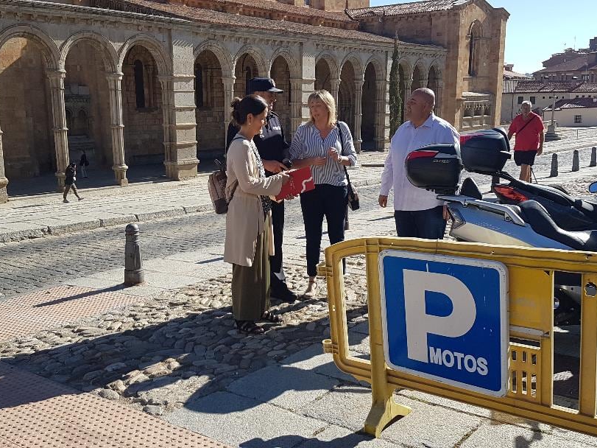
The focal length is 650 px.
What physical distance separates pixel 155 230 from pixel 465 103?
26638 millimetres

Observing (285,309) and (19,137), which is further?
(19,137)

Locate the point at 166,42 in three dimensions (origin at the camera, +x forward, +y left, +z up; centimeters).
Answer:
(1713, 352, 485)

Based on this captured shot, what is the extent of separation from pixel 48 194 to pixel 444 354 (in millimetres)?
13786

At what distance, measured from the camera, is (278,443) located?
3387 mm

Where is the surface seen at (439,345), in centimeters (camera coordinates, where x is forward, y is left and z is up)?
(309, -67, -58)

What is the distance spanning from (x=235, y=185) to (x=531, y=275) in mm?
2627

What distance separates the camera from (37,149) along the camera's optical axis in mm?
20037

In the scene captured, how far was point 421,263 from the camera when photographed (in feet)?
10.0

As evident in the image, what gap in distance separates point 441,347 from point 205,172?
58.0 feet

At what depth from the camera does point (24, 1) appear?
13.7 m

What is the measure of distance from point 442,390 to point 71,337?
3.25m

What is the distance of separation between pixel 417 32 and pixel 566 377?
30.1 meters

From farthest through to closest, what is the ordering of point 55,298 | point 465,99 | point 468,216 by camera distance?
1. point 465,99
2. point 55,298
3. point 468,216

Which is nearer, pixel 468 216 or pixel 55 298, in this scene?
pixel 468 216

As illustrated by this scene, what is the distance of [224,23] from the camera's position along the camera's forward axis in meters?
18.7

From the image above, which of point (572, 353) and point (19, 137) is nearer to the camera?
point (572, 353)

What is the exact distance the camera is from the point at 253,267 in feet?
16.4

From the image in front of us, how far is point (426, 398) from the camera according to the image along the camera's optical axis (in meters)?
3.87

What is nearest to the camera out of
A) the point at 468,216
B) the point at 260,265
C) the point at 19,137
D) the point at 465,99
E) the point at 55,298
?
the point at 468,216

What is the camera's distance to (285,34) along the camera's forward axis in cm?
2103

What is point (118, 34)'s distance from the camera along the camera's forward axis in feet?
52.6

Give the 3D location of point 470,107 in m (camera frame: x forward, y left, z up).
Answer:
(34.90, -9.19, 6.24)
